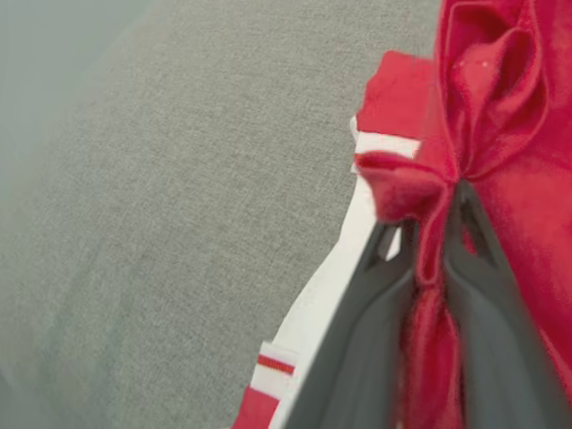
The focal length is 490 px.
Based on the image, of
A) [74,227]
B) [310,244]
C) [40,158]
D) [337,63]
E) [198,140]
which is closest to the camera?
[310,244]

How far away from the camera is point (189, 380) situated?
24.4 centimetres

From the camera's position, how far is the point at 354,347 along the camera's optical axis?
0.229 ft

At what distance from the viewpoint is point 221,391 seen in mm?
229

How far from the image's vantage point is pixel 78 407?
0.292m

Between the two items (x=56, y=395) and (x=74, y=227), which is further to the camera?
(x=74, y=227)

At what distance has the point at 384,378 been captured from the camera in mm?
66

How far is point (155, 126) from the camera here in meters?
0.360

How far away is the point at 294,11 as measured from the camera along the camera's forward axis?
0.333 meters

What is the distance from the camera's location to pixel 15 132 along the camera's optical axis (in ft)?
3.434

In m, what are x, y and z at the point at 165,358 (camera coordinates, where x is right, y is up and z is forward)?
(-0.054, -0.067, 0.260)

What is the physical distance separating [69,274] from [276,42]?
0.192 metres

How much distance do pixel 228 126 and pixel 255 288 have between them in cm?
11.2

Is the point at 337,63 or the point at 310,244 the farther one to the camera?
the point at 337,63

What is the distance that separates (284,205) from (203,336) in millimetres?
70

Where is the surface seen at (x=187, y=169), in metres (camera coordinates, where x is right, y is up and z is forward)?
(-0.056, 0.028, 0.311)

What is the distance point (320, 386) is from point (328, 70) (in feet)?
0.777
